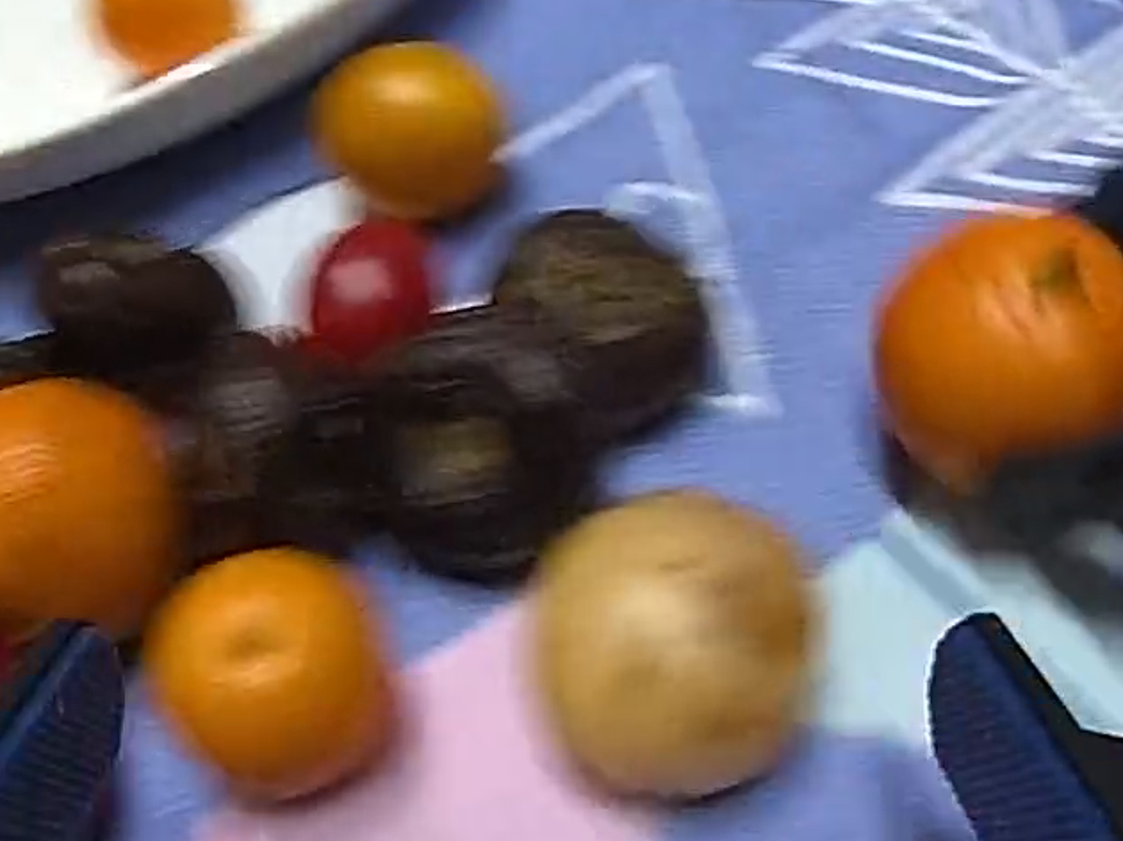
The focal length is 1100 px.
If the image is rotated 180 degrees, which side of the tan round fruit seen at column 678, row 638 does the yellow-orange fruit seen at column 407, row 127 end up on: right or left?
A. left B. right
B. right
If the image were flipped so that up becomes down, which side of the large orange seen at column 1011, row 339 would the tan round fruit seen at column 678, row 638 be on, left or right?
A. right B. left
B. left
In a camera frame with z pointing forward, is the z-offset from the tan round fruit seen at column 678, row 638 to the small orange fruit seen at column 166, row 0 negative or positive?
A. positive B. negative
A. positive
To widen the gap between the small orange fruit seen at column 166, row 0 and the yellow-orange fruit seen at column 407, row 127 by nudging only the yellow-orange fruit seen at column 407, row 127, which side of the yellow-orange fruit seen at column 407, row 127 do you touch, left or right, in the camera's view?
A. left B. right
A. left
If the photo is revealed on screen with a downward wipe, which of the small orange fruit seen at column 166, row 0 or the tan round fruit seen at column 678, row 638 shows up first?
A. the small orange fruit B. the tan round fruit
A. the small orange fruit
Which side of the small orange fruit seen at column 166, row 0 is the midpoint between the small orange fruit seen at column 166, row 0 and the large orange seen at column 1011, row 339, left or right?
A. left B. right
B. right
